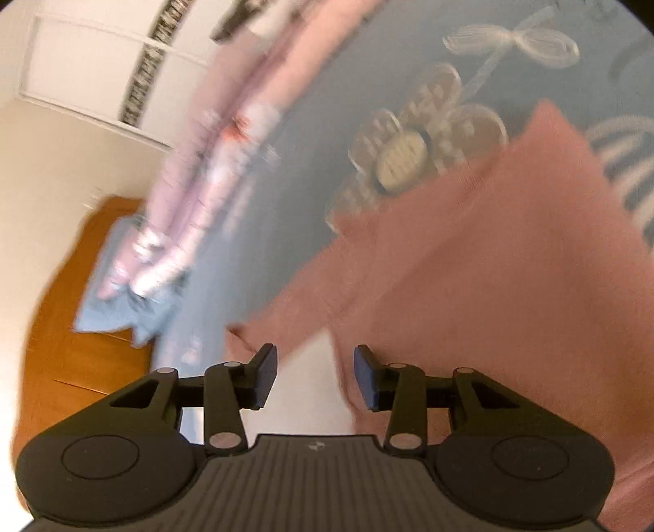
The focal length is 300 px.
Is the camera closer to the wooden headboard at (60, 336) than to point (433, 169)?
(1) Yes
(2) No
2
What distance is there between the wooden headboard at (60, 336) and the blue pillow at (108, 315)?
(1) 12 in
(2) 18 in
1
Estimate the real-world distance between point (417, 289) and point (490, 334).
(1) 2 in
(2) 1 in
1
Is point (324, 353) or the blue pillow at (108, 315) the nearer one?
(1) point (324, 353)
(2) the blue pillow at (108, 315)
1
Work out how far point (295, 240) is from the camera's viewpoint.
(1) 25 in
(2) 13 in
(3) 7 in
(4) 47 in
2
